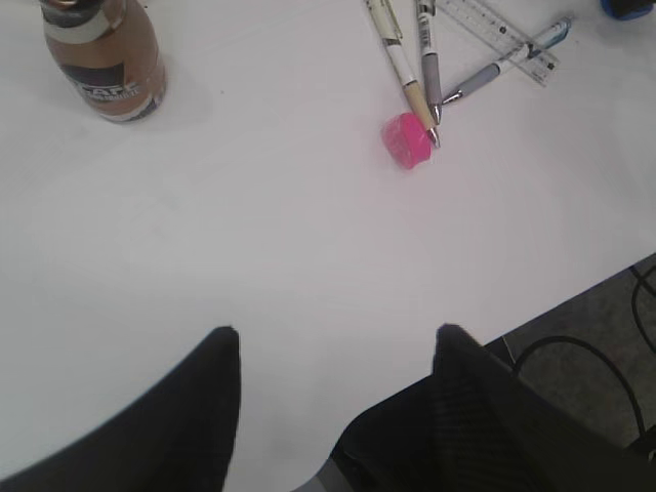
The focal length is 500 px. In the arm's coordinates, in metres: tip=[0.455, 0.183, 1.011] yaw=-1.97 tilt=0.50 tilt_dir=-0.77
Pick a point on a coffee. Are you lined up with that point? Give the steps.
Coffee: pixel (103, 56)
Going straight down, the gripper lands at: (266, 304)
Error right in the picture ~ -0.094 m
Error up in the picture ~ 0.134 m
Picture right, in the arm's axes = (cos(yaw), sin(yaw)) = (cos(-1.97), sin(-1.97)) = (-0.389, -0.921)
Picture up, in the arm's axes = (-sin(yaw), cos(yaw)) = (0.921, -0.389)
Move = error right * picture right + error up * picture up = -0.094 * (-0.389, -0.921) + 0.134 * (0.921, -0.389) = (0.160, 0.034) m
Target = tip + move = (0.455, 0.183) + (0.160, 0.034) = (0.615, 0.217) m
Distance to move = sqrt(0.160**2 + 0.034**2) = 0.164 m
Lined up (within 0.02 m)? 0.164 >= 0.02, so no
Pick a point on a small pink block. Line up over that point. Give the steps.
Small pink block: pixel (406, 138)
Going straight down, the gripper lands at: (266, 304)
Error right in the picture ~ 0.094 m
Error up in the picture ~ 0.119 m
Picture right, in the arm's axes = (cos(yaw), sin(yaw)) = (cos(-1.97), sin(-1.97)) = (-0.389, -0.921)
Picture up, in the arm's axes = (-sin(yaw), cos(yaw)) = (0.921, -0.389)
Move = error right * picture right + error up * picture up = 0.094 * (-0.389, -0.921) + 0.119 * (0.921, -0.389) = (0.073, -0.133) m
Target = tip + move = (0.455, 0.183) + (0.073, -0.133) = (0.528, 0.050) m
Distance to move = sqrt(0.073**2 + (-0.133)**2) = 0.152 m
Lined up already (within 0.02 m)? 0.152 >= 0.02, so no
